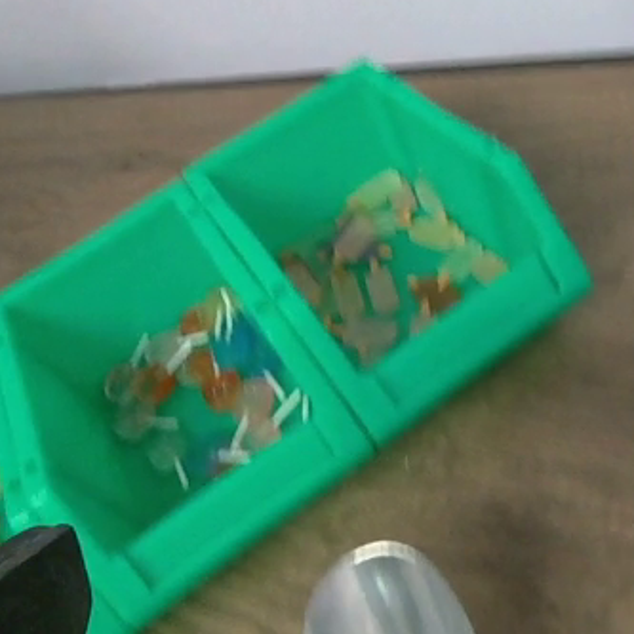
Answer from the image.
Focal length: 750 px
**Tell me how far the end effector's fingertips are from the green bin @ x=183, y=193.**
12.8 inches

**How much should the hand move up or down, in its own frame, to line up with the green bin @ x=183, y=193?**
down by 1.6 inches

